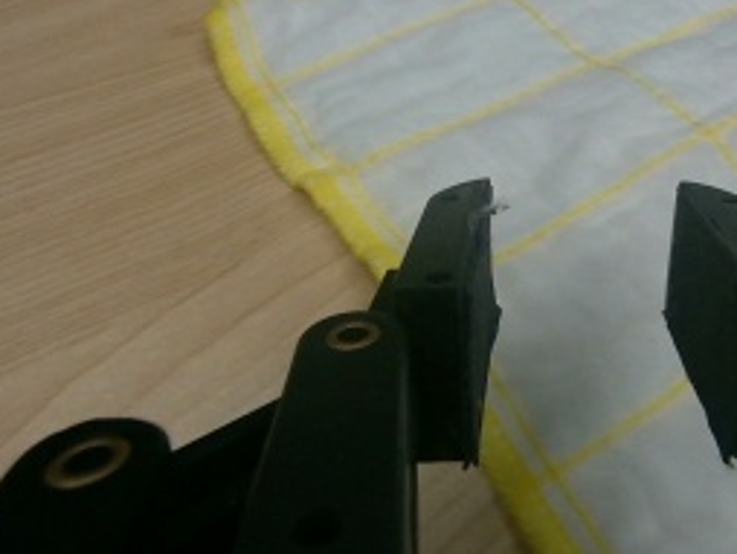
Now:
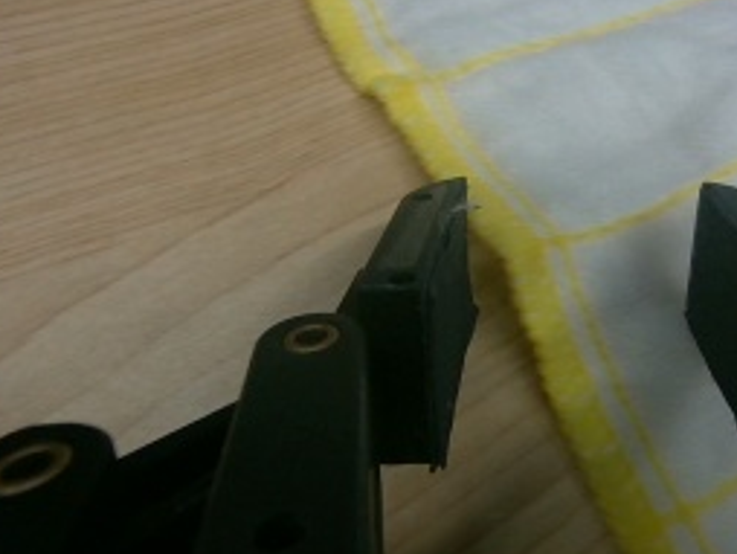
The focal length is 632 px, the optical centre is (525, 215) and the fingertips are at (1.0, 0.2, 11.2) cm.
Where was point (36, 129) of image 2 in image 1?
[40, 246]
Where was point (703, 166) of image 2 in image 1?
[559, 209]
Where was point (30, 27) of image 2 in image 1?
[29, 167]
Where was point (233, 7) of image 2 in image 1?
[189, 132]
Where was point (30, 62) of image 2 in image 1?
[31, 195]
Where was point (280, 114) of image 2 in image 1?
[231, 211]
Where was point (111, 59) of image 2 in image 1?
[95, 184]
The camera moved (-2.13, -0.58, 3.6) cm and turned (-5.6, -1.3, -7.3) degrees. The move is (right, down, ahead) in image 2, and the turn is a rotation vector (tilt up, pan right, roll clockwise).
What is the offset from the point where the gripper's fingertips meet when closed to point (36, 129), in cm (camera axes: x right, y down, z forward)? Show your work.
In image 1: (40, 246)
Lens distortion: small
Corrected for the turn = (40, 246) rotated by (5.6, 1.3, 7.3) degrees = (64, 124)
Parallax in x = 64 − 36 = 28 px
Pixels from centre = 64 − 525 = -461 px
Depth = (focal length × move right − pixels from centre × move ahead) ÷ parallax = (632 × (-2.13) − (-461) × 3.6) ÷ 28 = (-1346.16 − (-1659.6)) ÷ 28 = 313.44 ÷ 28 = 11.2 cm
Right of the camera = (x − centre x) × depth ÷ focal length = (36 − 525) × 11.2 ÷ 632 = -8.7 cm
Down from the camera = (y − centre y) × depth ÷ focal length = (129 − 215) × 11.2 ÷ 632 = -1.5 cm
Offset = (right, down, depth) − fingertips = (-8.7, -1.5, 11.2) − (1.0, 0.2, 11.2) = (-9.7, -1.7, 0.0) cm
Would closing now pinch that exact spot? no
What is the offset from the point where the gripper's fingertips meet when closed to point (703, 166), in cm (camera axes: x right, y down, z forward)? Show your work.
In image 1: (559, 209)
Lens distortion: small
Corrected for the turn = (559, 209) rotated by (5.6, 1.3, 7.3) degrees = (578, 152)
Parallax in x = 578 − 703 = -125 px
Pixels from centre = 578 − 525 = 53 px
Depth = (focal length × move right − pixels from centre × move ahead) ÷ parallax = (632 × (-2.13) − 53 × 3.6) ÷ (-125) = (-1346.16 − 190.8) ÷ (-125) = -1536.96 ÷ (-125) = 12.3 cm
Right of the camera = (x − centre x) × depth ÷ focal length = (703 − 525) × 12.3 ÷ 632 = 3.5 cm
Down from the camera = (y − centre y) × depth ÷ focal length = (166 − 215) × 12.3 ÷ 632 = -1.0 cm
Offset = (right, down, depth) − fingertips = (3.5, -1.0, 12.3) − (1.0, 0.2, 11.2) = (2.5, -1.2, 1.1) cm
Would closing now pinch that exact spot? maybe
